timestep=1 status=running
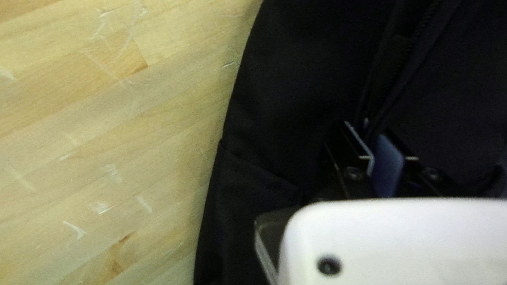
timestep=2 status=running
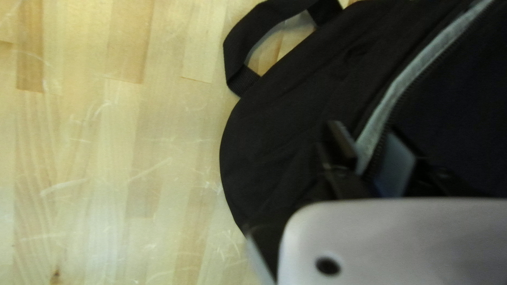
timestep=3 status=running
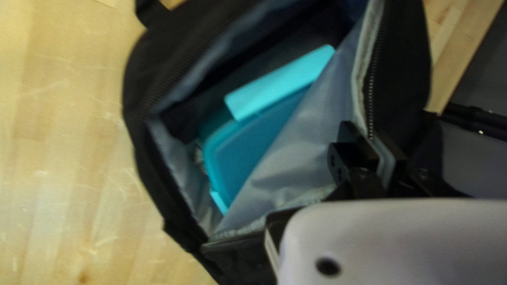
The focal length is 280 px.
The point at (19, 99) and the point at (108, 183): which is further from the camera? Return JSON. {"result": "point at (108, 183)"}
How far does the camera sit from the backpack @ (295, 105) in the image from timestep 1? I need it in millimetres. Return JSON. {"result_mm": 186}
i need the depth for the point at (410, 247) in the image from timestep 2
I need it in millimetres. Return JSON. {"result_mm": 67}
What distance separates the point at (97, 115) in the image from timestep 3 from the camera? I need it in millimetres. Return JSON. {"result_mm": 276}
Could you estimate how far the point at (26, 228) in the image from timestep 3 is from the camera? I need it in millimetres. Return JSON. {"result_mm": 291}
